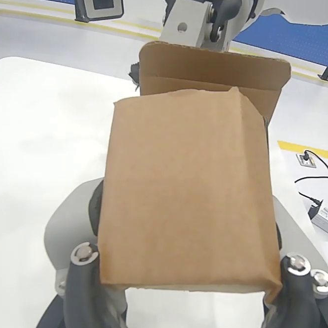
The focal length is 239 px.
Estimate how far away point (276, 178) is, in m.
0.428
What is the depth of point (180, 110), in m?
0.104
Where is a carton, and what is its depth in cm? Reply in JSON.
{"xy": [188, 191], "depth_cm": 9.2}
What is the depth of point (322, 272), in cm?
9.1
